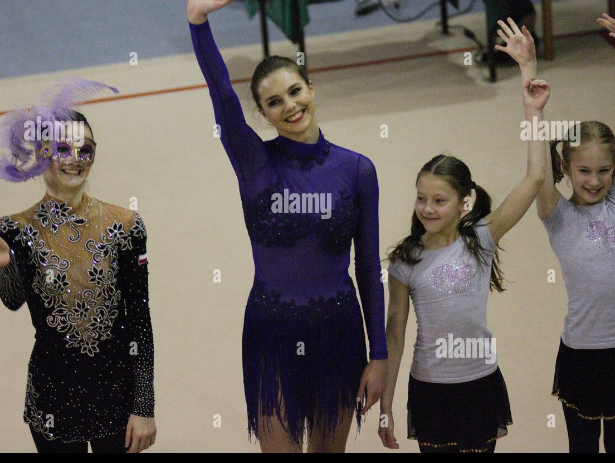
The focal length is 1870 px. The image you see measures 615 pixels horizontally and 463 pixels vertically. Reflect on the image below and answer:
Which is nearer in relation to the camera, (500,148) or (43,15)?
(500,148)

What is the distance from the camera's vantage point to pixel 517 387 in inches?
288

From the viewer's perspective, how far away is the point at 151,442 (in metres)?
5.16

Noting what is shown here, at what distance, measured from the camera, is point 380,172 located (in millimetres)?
10743

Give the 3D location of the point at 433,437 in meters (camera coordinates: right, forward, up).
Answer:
(0.36, 5.33, -0.59)

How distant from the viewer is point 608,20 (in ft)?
16.7

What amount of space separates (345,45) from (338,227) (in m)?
10.3

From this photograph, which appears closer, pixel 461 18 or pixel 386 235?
pixel 386 235

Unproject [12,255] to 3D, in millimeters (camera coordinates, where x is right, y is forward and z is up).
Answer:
(-759, 4806, -62)

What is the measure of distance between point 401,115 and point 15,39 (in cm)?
537

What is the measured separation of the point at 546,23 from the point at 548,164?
8.17m

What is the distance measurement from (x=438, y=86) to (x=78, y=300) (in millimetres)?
8258

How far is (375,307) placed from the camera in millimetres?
5110

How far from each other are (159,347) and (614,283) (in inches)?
132

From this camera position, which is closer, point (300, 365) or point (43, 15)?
point (300, 365)

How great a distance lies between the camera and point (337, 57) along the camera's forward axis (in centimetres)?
1466

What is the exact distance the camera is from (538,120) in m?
4.94

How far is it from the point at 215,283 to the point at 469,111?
342cm

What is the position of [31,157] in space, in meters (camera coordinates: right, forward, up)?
(-0.73, 4.97, 0.20)

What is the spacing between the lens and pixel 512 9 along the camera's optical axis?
1360cm

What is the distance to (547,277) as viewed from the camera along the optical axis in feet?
28.4
